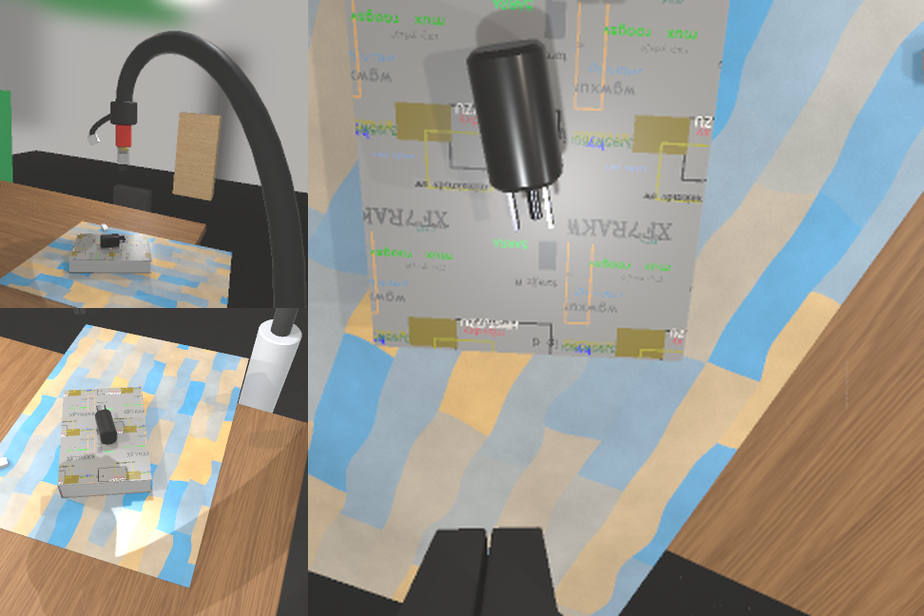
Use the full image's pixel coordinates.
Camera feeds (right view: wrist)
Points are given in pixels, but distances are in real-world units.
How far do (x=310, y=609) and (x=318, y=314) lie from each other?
1.61 metres

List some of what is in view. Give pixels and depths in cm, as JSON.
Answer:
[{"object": "plug", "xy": [517, 121], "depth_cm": 22.5}, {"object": "book", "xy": [619, 68], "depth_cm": 25.1}]

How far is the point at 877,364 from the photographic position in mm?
352

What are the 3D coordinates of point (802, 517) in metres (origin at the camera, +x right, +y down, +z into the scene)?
(0.104, 0.117, 0.395)

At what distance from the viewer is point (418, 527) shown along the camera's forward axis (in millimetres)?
389

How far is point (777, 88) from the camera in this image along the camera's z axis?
0.952 ft

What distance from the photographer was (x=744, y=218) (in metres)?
0.32

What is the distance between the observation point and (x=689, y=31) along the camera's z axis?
0.25 meters

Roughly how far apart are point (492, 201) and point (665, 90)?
0.08m

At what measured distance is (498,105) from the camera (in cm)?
22.3

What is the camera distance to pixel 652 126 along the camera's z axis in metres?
0.26

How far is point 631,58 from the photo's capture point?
0.820 ft

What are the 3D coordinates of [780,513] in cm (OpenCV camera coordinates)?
(9.1, 11.5, 39.3)
